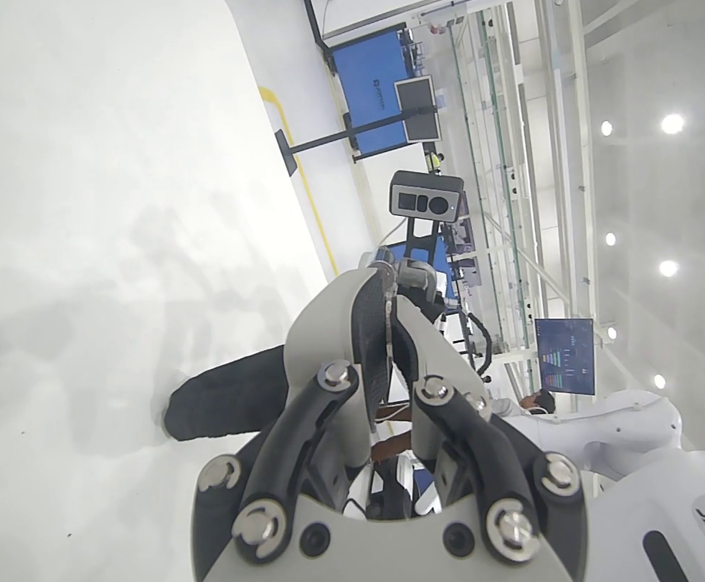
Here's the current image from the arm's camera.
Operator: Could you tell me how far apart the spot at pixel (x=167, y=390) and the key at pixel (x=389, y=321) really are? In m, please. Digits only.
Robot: 0.264
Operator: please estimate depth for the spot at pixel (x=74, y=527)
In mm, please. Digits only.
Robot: 209
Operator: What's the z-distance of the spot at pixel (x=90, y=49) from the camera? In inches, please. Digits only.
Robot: 11.5
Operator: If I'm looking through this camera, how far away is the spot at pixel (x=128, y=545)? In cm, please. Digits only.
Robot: 23.9
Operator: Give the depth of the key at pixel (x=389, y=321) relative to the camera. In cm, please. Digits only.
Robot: 12.1
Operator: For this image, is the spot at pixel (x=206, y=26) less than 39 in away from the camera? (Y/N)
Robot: Y
